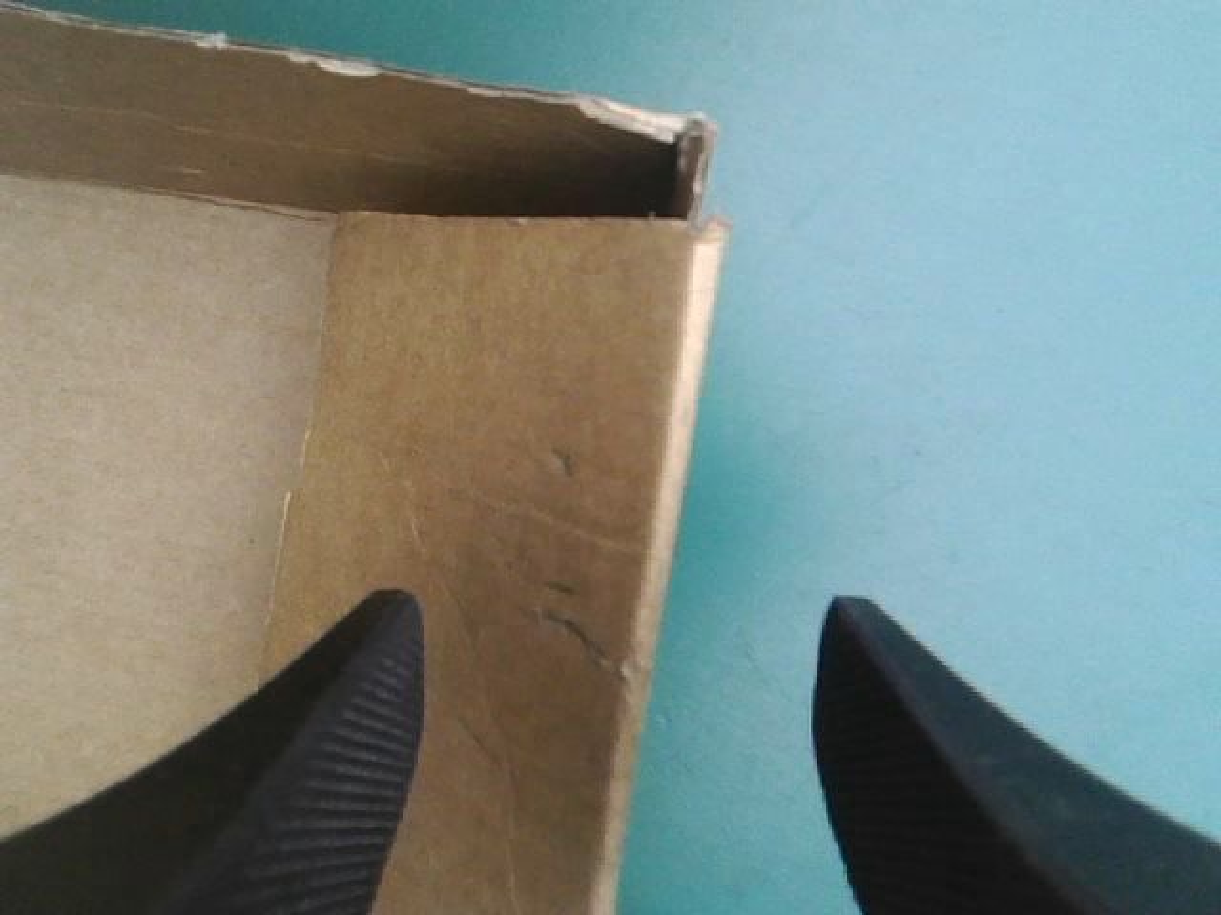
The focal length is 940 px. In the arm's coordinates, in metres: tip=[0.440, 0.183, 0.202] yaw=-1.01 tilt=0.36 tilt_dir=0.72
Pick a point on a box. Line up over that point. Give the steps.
Box: at (353, 325)
Going straight down, the gripper lands at: (637, 538)
Gap right in the picture ≈ -0.062 m
Gap up in the picture ≈ 0.050 m
Picture right, in the arm's axes = (cos(yaw), sin(yaw)) = (cos(-1.01), sin(-1.01)) = (0.532, -0.847)
Picture up, in the arm's axes = (-sin(yaw), cos(yaw)) = (0.847, 0.532)
Move = gap right * picture right + gap up * picture up = -0.062 * (0.532, -0.847) + 0.050 * (0.847, 0.532) = (0.009, 0.079) m
Goal = tip + move = (0.440, 0.183) + (0.009, 0.079) = (0.449, 0.262) m
Distance to move = sqrt(0.009^2 + 0.079^2) = 0.080 m
Lined up before the move (within 0.02 m)? 0.080 >= 0.02, so no
